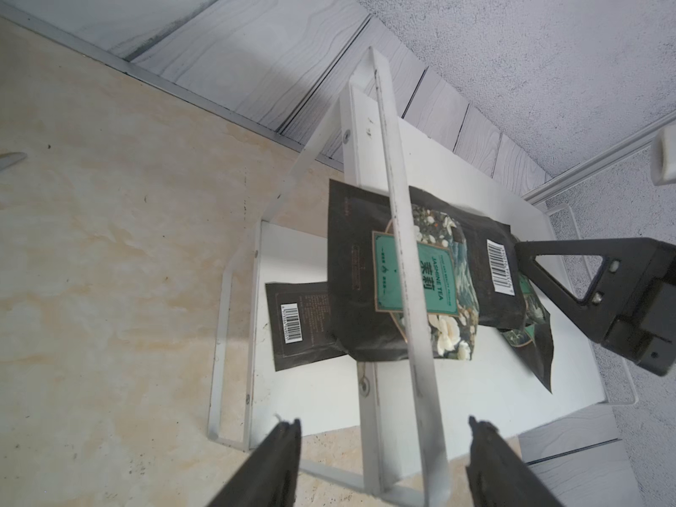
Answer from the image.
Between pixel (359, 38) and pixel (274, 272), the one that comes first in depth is pixel (274, 272).
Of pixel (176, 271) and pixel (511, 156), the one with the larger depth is pixel (511, 156).
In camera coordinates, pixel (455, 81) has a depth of 50.4 cm.
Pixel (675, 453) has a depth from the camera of 45.3 cm.
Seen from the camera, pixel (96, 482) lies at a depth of 30.1 cm.
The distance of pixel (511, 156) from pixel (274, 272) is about 64.5 cm.
